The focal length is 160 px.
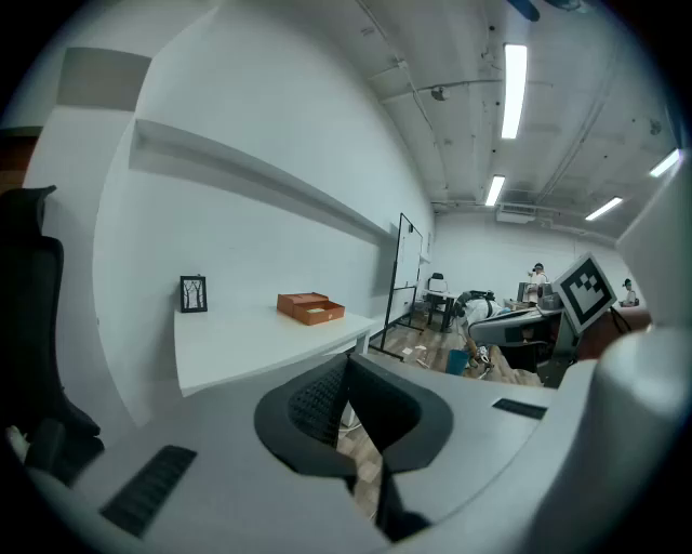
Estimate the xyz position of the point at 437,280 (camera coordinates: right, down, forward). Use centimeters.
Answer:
(232.2, 8.9, 389.1)

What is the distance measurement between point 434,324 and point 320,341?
13.772 feet

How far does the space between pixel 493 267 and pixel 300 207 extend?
5.997 meters

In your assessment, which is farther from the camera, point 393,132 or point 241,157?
point 393,132

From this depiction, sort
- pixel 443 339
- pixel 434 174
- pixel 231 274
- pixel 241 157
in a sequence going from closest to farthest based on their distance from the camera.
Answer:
pixel 241 157
pixel 231 274
pixel 443 339
pixel 434 174

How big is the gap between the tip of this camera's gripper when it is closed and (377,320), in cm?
271.2

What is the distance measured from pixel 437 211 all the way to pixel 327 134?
18.504ft

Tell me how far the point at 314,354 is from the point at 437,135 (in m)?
3.854

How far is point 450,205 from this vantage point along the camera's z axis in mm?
4548

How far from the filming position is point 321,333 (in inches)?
25.76

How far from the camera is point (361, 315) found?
219.6cm

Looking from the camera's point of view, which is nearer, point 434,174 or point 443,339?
point 443,339

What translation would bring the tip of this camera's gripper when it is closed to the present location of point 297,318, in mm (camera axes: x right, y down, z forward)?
(-247, 148, 654)

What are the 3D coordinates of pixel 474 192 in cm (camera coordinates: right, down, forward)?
(369.5, -248.5, 373.1)

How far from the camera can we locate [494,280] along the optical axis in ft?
13.920

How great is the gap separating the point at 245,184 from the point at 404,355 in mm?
2663

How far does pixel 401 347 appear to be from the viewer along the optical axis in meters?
2.476

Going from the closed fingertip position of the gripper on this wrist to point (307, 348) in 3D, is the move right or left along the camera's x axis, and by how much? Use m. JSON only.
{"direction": "left", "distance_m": 0.140}

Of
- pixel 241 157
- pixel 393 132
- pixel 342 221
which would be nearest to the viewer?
pixel 241 157

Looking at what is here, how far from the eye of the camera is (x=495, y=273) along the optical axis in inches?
166.61

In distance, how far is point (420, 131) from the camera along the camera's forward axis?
7.139 feet

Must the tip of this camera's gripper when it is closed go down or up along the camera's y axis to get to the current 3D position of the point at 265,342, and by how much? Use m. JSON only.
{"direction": "down", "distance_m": 0.169}

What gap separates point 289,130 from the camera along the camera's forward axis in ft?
2.570

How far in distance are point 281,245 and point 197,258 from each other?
54.4 cm

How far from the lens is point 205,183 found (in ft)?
2.085

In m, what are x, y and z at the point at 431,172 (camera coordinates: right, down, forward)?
(2.057, -2.543, 3.306)

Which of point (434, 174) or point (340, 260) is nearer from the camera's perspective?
point (340, 260)
